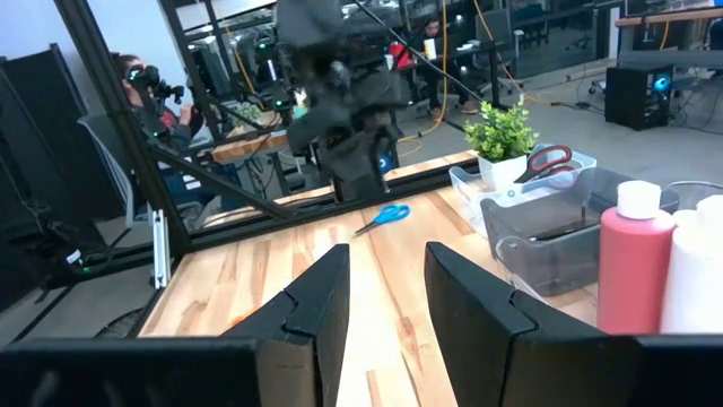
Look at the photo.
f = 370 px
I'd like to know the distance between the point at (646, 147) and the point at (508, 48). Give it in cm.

approx 226.5 centimeters

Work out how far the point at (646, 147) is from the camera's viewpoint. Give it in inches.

Its depth is about 106.4 inches.

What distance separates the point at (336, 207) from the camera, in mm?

Around 782 millimeters.

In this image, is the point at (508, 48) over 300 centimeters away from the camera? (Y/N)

Y

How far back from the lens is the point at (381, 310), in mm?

Close to 484 millimeters.

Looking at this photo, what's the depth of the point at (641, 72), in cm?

It's about 289.6 centimeters away.

